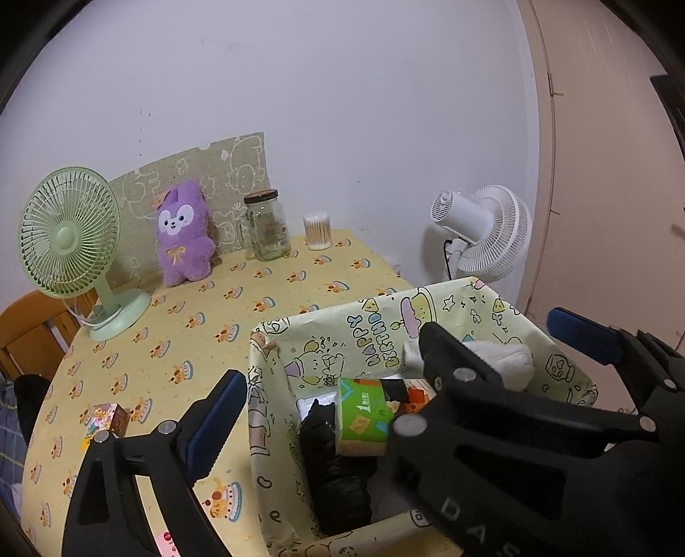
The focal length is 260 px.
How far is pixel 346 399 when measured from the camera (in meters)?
0.166

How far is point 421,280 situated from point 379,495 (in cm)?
80.0

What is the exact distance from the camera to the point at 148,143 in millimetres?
398

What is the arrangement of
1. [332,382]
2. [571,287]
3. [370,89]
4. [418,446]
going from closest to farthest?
[418,446]
[332,382]
[370,89]
[571,287]

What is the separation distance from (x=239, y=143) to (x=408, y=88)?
1.558 ft

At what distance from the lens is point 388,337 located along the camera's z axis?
0.704 ft

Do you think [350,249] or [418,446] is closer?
[418,446]

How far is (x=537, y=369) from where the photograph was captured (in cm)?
14.7

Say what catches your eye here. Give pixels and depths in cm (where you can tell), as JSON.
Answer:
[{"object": "paper-lined box", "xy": [385, 325], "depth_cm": 20.9}, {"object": "green tissue pack", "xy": [364, 415], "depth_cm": 15.5}, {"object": "purple plush", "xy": [184, 236], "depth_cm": 45.9}, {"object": "small pink carton", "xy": [105, 418]}, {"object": "green fan", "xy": [69, 239]}, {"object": "glass jar", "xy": [266, 226]}]

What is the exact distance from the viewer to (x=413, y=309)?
0.209 metres

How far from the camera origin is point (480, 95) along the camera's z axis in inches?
23.38

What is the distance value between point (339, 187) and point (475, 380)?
0.648 m

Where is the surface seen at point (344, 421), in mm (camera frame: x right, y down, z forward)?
(-1, 74, 150)

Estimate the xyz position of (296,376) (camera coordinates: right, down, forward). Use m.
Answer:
(-0.041, 0.064, 0.210)

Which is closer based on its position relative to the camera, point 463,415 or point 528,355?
point 463,415

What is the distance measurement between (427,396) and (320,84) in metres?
0.673

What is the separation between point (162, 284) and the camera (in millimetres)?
506

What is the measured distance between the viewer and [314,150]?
56.4 centimetres
